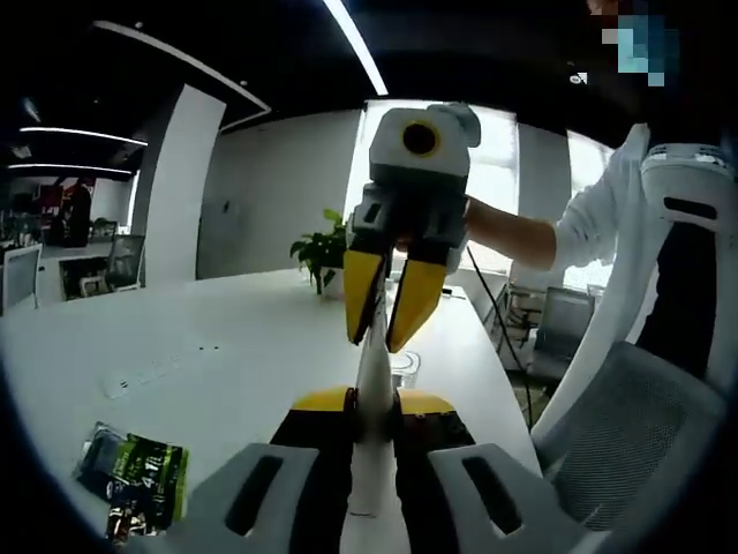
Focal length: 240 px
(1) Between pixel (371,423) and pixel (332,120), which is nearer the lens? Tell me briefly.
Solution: It's pixel (371,423).
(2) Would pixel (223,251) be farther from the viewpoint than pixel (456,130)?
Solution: Yes
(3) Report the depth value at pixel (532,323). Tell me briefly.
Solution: About 6 feet from the camera.
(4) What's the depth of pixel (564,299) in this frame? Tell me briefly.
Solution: About 5 feet.
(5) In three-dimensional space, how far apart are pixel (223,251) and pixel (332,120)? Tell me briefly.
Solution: Somewhere around 7 feet.
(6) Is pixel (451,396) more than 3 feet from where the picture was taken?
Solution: No
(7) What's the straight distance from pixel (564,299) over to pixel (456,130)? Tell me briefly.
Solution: It comes to 6 feet.
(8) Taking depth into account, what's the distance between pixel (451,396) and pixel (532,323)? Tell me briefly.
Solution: Looks like 7 feet.
